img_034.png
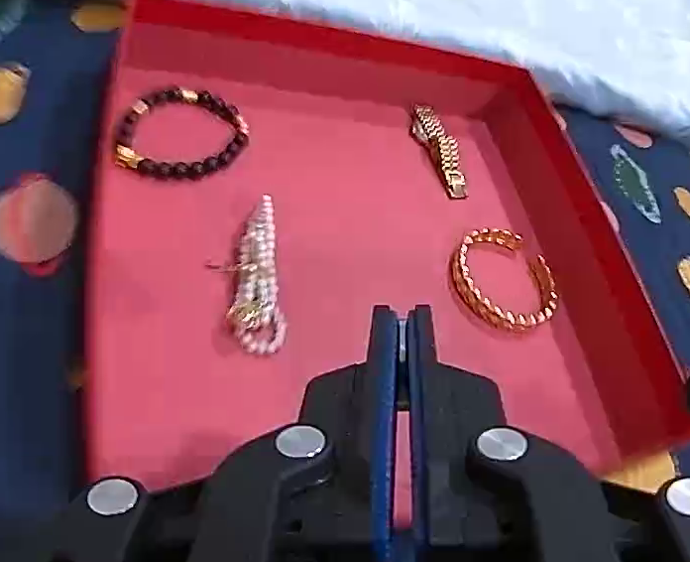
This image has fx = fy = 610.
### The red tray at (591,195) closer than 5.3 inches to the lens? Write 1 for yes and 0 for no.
0

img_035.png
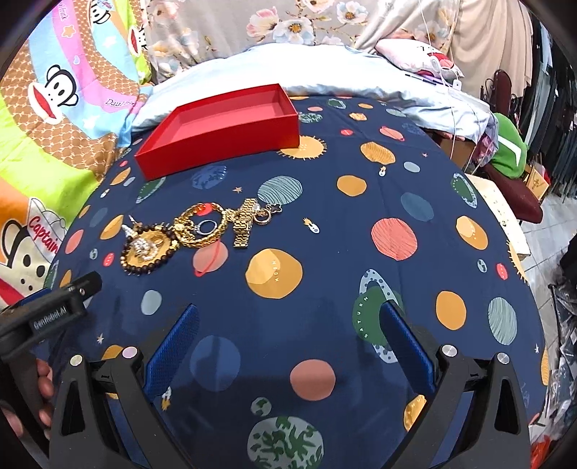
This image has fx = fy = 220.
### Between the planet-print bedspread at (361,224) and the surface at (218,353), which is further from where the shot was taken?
Depth comparison of the surface at (218,353) and the planet-print bedspread at (361,224): the farther is the planet-print bedspread at (361,224).

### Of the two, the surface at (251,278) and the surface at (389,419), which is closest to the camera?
Of the surface at (251,278) and the surface at (389,419), nearest the camera position is the surface at (389,419).

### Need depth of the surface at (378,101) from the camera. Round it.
The distance between the camera and the surface at (378,101) comes out to 18 inches.

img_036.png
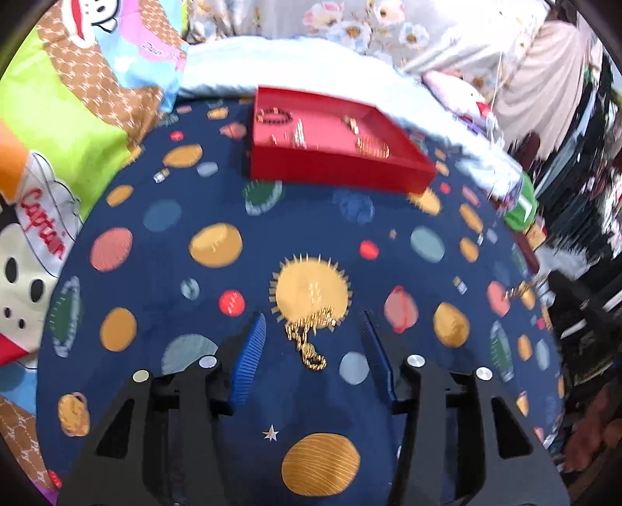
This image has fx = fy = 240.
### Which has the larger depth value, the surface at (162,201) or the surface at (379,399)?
In terms of distance to the camera, between the surface at (162,201) and the surface at (379,399) the larger belongs to the surface at (162,201).

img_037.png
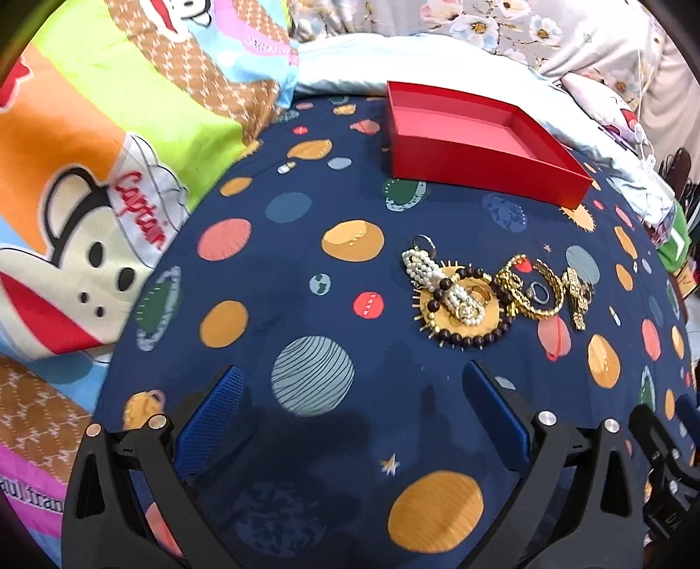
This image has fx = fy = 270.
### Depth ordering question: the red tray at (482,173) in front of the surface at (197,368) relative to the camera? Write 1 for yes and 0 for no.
0

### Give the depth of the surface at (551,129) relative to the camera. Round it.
Looking through the camera, the surface at (551,129) is about 14 inches away.

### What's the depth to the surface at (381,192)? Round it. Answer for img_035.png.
The surface at (381,192) appears at a camera distance of 9 inches.

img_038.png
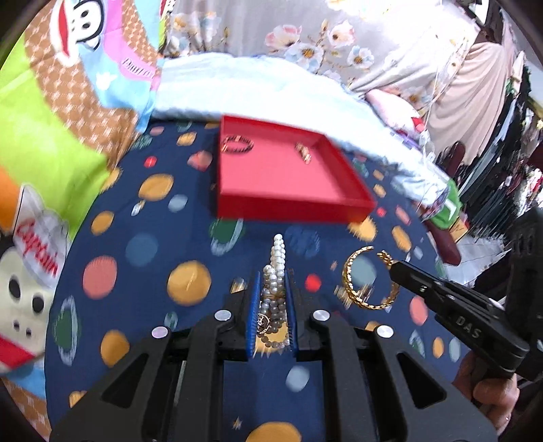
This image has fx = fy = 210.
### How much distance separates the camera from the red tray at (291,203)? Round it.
From the lens, the red tray at (291,203) is about 10 inches away.

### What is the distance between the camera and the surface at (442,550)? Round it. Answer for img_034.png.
The surface at (442,550) is at a depth of 3 inches.

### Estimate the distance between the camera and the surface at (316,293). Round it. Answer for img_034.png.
The depth at the surface at (316,293) is 11 inches.

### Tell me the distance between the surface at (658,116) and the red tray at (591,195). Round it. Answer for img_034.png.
Between the surface at (658,116) and the red tray at (591,195), the distance is 9 inches.

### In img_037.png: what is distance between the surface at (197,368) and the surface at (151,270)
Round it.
The surface at (197,368) and the surface at (151,270) are 5 inches apart.

